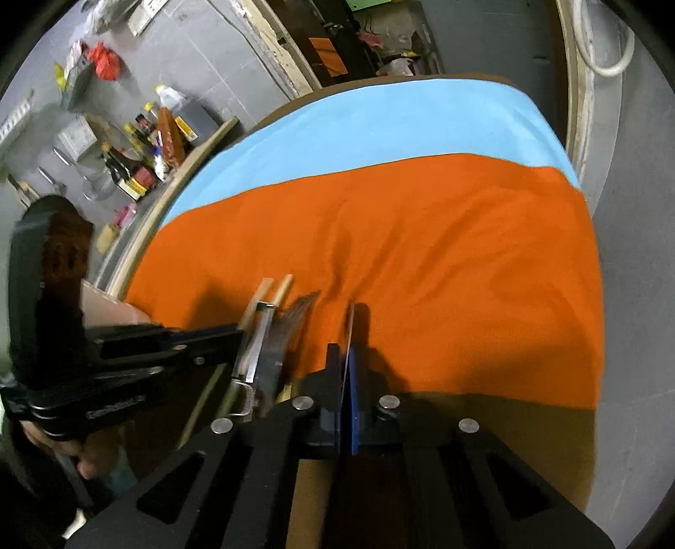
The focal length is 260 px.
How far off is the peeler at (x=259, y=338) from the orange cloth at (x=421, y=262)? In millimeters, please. 99 mm
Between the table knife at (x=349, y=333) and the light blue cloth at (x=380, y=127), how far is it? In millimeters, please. 181 mm
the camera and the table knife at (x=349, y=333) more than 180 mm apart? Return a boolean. false
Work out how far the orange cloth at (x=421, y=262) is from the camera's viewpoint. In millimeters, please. 131 mm
